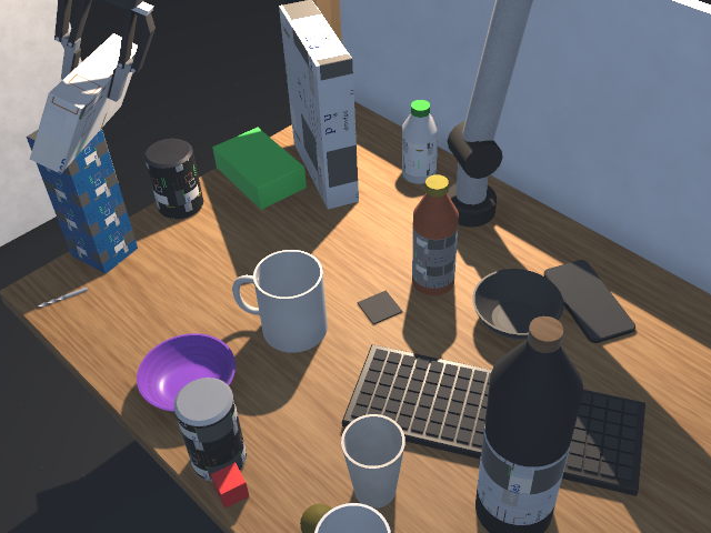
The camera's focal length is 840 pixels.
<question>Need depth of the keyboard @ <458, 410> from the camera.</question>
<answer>It's roughly 103.9 centimeters from the lens.</answer>
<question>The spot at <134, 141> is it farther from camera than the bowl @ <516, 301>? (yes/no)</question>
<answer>yes</answer>
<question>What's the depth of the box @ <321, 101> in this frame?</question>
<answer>Maybe 120.6 centimeters.</answer>
